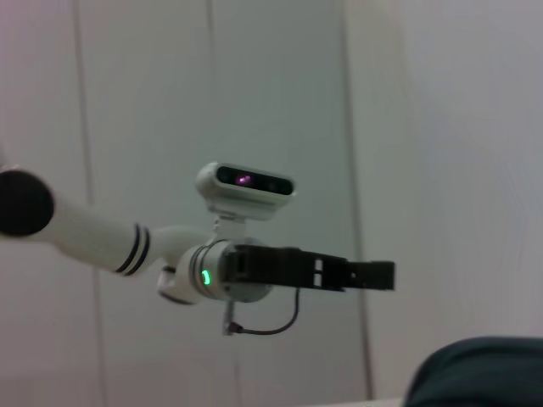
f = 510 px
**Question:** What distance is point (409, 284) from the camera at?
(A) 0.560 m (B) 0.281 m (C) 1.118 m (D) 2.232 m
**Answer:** C

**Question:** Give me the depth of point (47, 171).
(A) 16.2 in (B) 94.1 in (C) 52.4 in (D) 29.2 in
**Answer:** C

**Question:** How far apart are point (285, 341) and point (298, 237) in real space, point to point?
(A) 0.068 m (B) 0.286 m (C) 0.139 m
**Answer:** B

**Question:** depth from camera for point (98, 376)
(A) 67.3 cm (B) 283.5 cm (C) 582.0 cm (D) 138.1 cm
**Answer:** D

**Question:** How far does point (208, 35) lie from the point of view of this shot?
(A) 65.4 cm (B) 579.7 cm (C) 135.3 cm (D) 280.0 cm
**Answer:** C

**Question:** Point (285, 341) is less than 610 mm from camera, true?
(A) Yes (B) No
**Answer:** B

